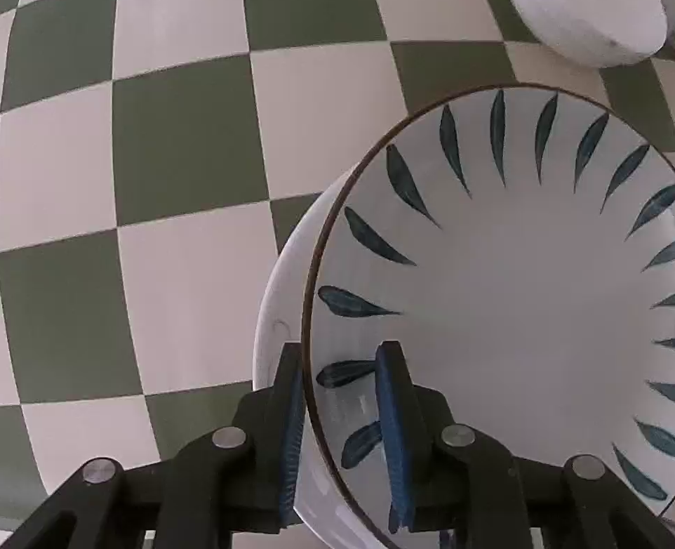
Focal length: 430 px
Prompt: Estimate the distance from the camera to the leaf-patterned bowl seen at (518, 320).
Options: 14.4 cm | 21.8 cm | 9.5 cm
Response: 14.4 cm

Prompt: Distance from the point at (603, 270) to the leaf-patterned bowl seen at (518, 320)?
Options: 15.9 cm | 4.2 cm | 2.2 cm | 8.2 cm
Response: 4.2 cm

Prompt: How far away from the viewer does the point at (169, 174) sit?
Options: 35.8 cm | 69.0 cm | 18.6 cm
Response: 18.6 cm

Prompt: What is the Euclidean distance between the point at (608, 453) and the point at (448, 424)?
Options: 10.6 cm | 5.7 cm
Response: 10.6 cm

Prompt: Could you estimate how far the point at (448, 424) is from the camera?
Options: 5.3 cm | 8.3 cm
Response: 8.3 cm

